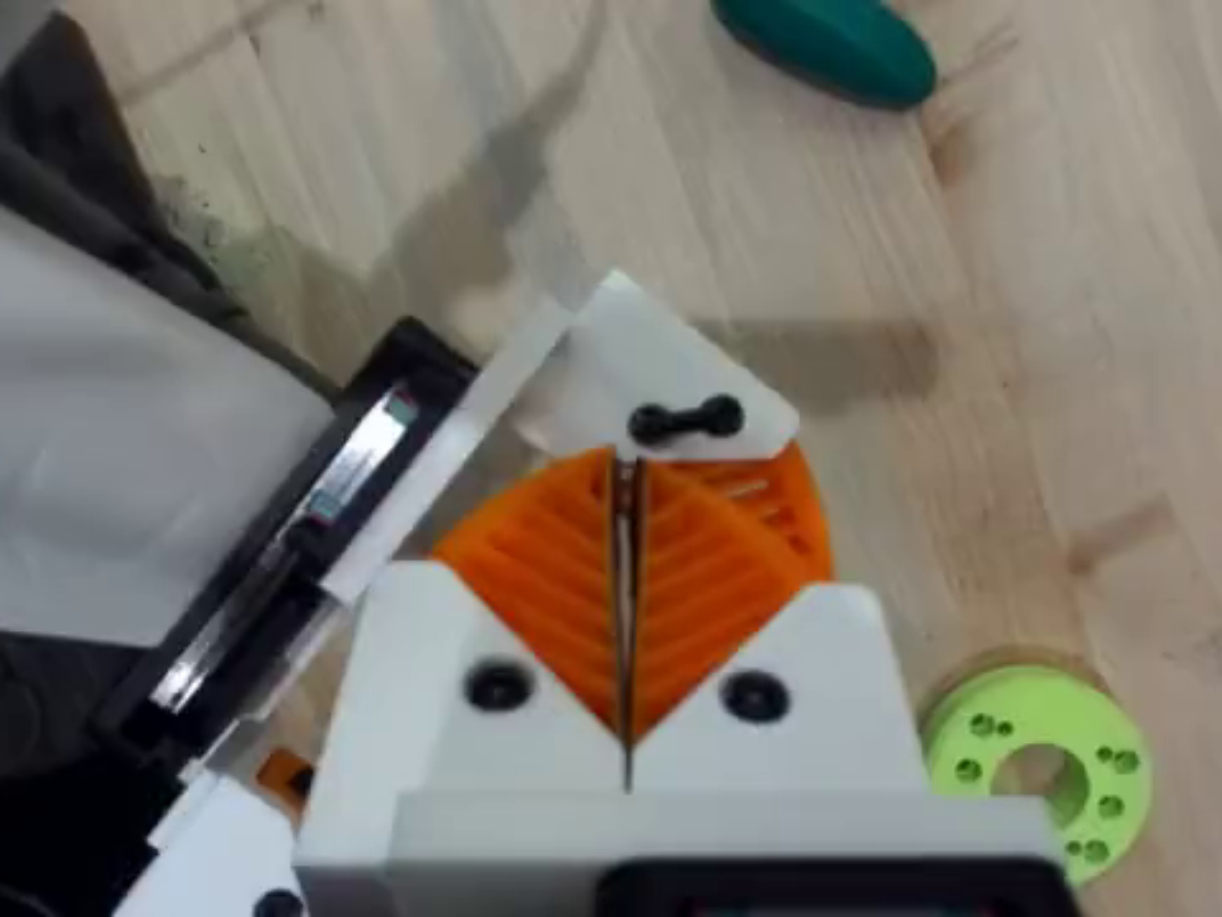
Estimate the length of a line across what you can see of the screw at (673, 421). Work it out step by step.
Real size ≈ 2.3 cm
Opposite edges: (629, 428), (745, 412)
Apparent size = √((745 − 629)² + (428 − 412)²) = 117 px
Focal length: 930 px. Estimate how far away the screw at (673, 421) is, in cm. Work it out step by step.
Distance from the camera = focal length × real size ÷ apparent size = 930 × 2.3 ÷ 117 = 18.3 cm
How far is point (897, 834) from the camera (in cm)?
9.6
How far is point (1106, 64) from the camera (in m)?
0.351
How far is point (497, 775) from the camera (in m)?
0.110
